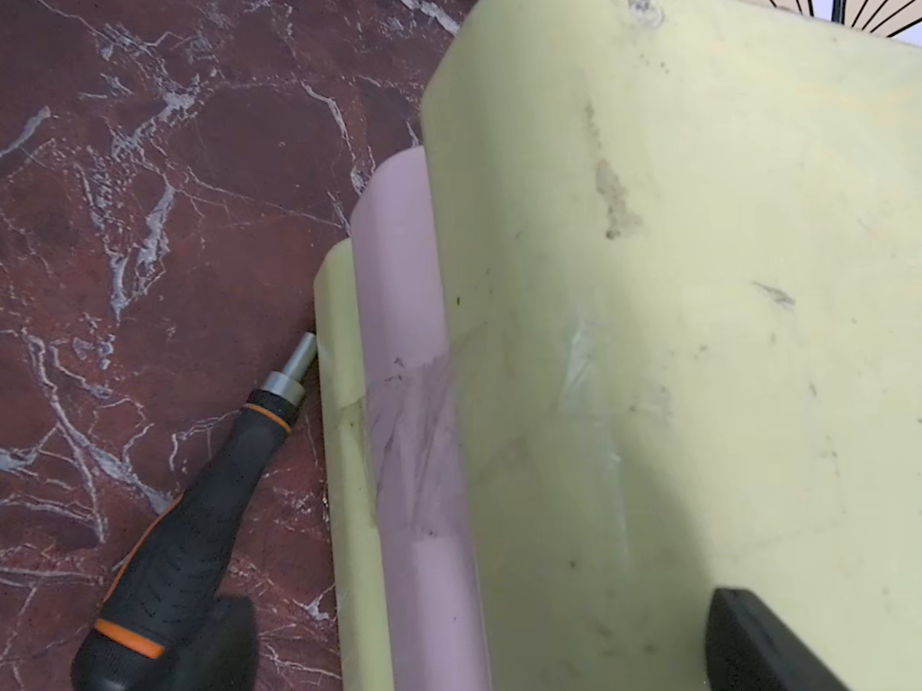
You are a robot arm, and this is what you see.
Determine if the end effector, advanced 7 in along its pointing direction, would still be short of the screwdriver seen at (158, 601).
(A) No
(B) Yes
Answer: A
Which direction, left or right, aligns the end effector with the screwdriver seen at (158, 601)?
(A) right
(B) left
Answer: B
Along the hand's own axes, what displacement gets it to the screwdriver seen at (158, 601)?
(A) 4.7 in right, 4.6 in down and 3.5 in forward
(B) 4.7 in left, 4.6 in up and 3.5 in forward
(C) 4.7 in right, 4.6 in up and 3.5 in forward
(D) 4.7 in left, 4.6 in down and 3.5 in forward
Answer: D
